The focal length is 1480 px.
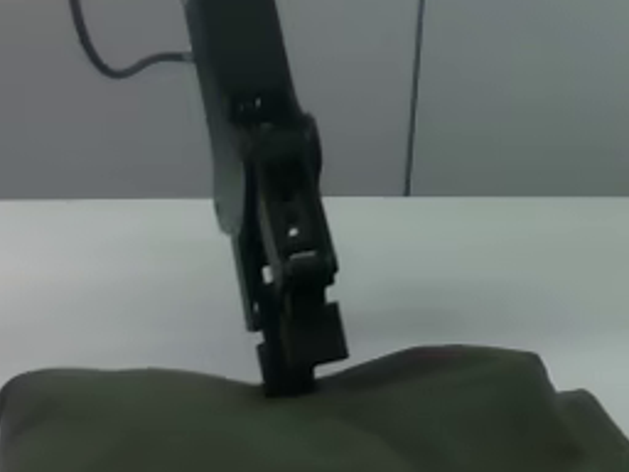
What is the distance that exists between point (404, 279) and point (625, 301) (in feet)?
0.349

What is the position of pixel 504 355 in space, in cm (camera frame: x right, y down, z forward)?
(6.6, 4.1, 51.3)

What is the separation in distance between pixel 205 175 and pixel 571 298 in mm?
414

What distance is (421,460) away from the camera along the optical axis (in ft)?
1.492

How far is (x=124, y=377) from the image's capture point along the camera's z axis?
0.495m

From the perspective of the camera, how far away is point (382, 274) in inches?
28.27

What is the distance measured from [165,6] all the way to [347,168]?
0.541 feet

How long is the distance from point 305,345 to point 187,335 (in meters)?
0.150

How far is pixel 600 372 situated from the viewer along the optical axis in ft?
2.010

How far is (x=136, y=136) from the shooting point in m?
1.059

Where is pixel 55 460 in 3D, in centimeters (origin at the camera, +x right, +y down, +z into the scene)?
(-7.3, 6.4, 44.2)

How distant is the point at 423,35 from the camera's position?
3.268ft

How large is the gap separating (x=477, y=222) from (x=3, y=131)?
16.06 inches

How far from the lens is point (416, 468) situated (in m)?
0.450

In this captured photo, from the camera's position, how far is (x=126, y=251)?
0.730m

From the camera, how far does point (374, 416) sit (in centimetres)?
47.8

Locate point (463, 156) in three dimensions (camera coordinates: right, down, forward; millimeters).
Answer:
(101, -55, 1015)
